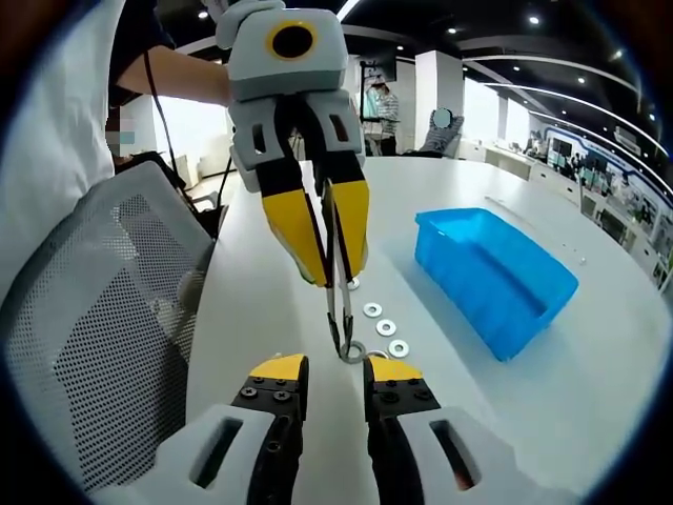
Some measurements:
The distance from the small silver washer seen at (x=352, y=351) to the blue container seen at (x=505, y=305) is 11.7 centimeters.
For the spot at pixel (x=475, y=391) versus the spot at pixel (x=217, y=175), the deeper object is the spot at pixel (x=217, y=175).
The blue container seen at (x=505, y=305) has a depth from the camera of 12.3 centimeters.
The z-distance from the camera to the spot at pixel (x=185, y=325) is 18.2 centimeters.
